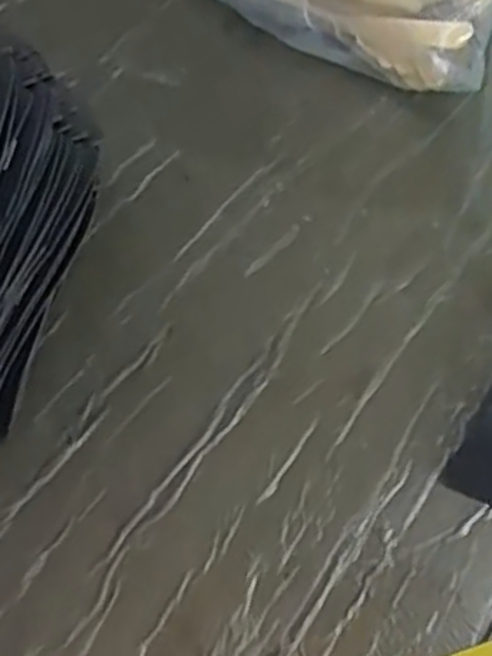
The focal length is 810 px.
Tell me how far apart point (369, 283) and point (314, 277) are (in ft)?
0.114

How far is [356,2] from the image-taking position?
573 millimetres

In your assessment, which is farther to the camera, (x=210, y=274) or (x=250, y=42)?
(x=250, y=42)

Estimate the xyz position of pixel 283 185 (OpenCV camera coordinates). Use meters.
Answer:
(0.027, -0.097, 0.555)

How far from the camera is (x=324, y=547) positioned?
16.22 inches

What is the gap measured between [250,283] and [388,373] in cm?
10.8

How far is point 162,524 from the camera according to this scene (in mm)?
432

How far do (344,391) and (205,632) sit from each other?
14.8 centimetres

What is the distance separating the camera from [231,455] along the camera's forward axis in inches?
17.62

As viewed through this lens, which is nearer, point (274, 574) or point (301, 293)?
point (274, 574)

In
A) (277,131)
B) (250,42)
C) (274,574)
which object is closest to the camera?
(274,574)

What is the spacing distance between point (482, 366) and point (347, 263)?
112mm

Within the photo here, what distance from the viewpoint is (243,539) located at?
1.383ft

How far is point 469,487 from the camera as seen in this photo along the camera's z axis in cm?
41.6

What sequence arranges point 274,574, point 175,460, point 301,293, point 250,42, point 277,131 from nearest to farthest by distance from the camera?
point 274,574, point 175,460, point 301,293, point 277,131, point 250,42

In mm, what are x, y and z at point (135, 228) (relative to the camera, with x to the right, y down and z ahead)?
(-71, -66, 551)

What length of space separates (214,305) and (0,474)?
0.154 m

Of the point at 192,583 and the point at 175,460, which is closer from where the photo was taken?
the point at 192,583

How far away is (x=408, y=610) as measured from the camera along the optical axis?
0.389 meters

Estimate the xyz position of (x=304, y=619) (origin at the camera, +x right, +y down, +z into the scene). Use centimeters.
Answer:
(3.0, 14.2, 39.3)

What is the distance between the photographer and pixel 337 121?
583 mm

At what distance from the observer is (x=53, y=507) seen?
44.9cm
